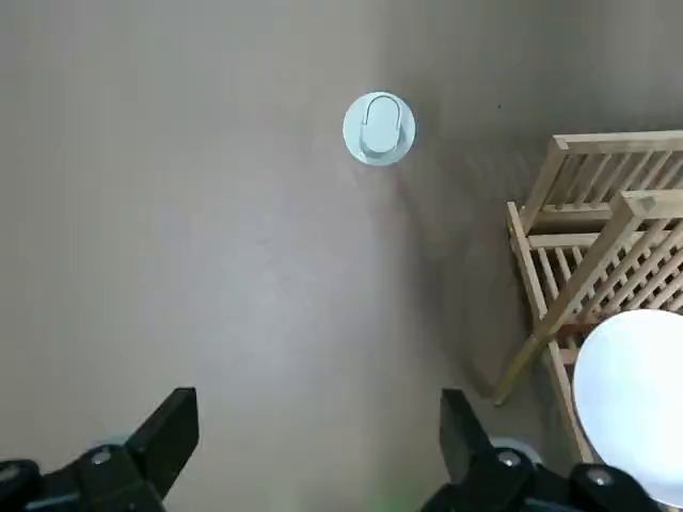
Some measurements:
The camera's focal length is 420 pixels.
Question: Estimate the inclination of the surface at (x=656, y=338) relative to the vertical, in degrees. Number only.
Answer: 76

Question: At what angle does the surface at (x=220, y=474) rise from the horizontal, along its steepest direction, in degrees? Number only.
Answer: 0

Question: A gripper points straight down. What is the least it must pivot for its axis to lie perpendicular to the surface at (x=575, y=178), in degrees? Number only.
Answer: 47

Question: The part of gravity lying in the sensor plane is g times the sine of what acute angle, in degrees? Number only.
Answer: 10

